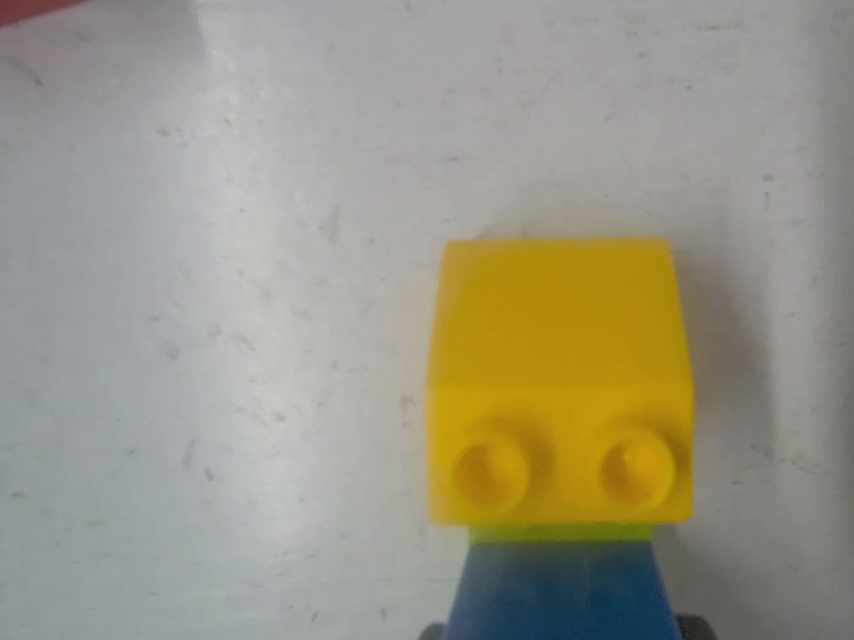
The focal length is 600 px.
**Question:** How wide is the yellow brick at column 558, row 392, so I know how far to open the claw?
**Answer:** Maybe 0.035 metres.

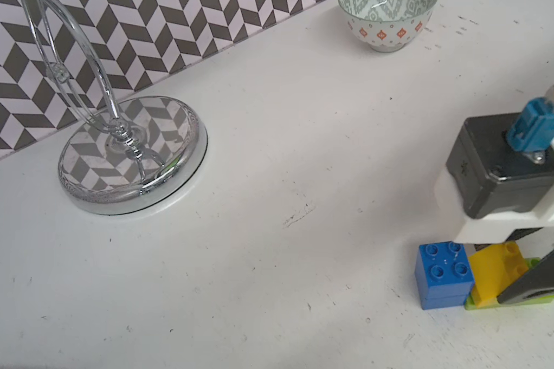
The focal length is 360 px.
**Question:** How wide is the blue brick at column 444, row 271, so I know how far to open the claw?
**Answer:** Maybe 0.036 metres.

